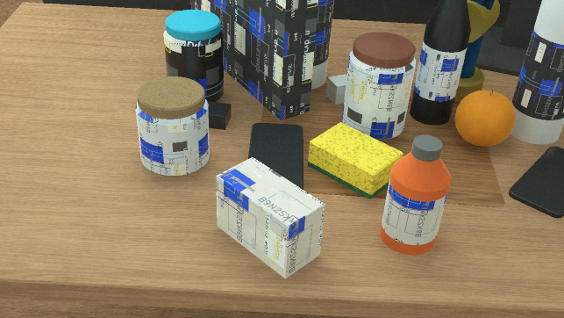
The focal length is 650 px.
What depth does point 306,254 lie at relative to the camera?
686 millimetres

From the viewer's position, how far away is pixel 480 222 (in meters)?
0.767

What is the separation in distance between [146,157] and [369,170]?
0.900 feet

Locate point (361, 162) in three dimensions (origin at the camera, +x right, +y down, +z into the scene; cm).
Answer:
(9.7, 0.4, 78.9)

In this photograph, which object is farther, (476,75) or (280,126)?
(476,75)

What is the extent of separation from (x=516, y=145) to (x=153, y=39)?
24.34 inches

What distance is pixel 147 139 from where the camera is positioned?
783 millimetres

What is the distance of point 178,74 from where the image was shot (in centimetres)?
91.8

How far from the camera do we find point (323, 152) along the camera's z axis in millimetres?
813

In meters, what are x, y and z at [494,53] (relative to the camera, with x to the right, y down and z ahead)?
(0.364, -0.181, 1.119)

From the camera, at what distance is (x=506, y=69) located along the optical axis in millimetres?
1074

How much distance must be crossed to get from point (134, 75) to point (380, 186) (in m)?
0.448

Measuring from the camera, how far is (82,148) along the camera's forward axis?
33.60 inches

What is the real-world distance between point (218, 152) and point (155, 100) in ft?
0.421

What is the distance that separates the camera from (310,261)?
69.9 centimetres
